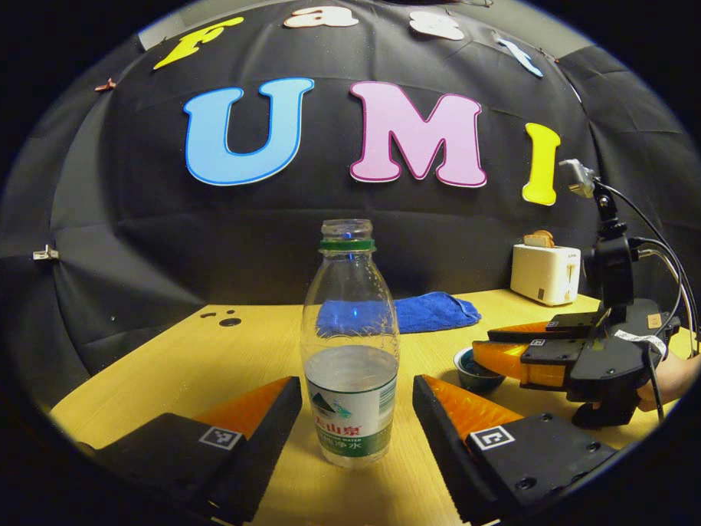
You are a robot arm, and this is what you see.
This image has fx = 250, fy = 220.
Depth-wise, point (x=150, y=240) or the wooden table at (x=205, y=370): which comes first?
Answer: the wooden table at (x=205, y=370)
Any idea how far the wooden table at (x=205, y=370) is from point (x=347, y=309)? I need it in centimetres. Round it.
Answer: 34 cm
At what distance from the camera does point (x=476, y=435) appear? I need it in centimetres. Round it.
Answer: 6 cm
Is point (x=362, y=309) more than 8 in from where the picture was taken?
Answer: no
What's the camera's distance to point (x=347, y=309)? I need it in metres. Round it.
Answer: 0.13 m
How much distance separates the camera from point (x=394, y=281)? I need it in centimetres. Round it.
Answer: 65 cm
